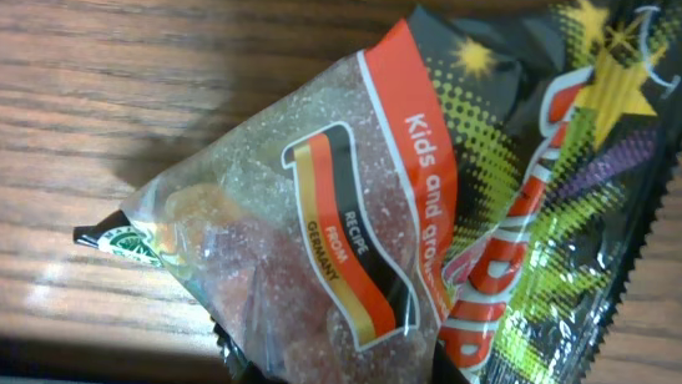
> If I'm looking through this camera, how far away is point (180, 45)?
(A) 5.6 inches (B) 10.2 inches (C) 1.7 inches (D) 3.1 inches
(D) 3.1 inches
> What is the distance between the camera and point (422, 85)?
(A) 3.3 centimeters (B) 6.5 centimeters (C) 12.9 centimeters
(B) 6.5 centimeters
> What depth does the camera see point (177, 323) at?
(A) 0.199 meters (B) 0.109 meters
(B) 0.109 meters
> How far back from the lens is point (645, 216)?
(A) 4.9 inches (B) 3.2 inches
(B) 3.2 inches
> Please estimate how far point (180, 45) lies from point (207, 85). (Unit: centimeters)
0.9 centimeters
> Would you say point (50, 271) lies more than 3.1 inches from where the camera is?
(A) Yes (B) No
(A) Yes
